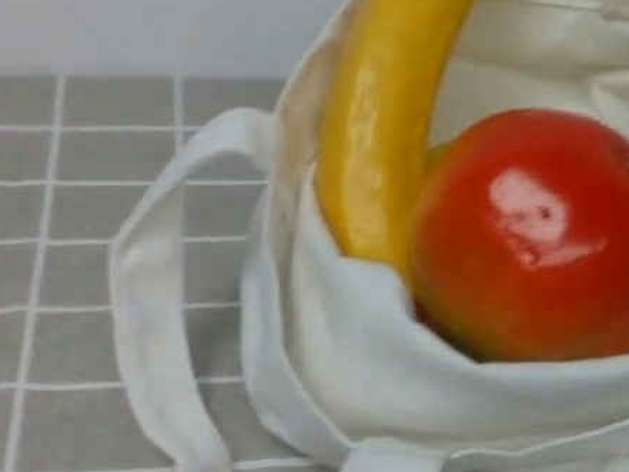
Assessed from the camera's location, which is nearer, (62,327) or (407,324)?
(407,324)

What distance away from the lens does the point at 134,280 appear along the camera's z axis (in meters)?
0.406

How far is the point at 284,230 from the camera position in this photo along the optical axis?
390mm

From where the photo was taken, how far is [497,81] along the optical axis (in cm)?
46.2

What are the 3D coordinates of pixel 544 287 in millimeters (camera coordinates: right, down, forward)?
(59, 13, 332)

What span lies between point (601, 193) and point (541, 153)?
2.0 centimetres

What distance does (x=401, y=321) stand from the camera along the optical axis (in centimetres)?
34.5

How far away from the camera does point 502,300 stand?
33.5cm

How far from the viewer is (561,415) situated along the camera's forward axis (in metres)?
0.338

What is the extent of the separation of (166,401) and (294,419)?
5.0 centimetres

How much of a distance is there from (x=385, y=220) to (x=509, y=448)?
0.074 metres

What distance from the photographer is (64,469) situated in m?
0.404

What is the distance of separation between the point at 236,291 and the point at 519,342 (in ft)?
0.514

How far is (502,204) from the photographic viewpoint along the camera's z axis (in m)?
0.340

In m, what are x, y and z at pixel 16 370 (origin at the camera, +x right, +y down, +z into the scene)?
(-0.096, 0.044, 0.440)

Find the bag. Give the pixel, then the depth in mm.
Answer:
(594,437), 342 mm

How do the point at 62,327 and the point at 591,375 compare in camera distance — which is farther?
the point at 62,327
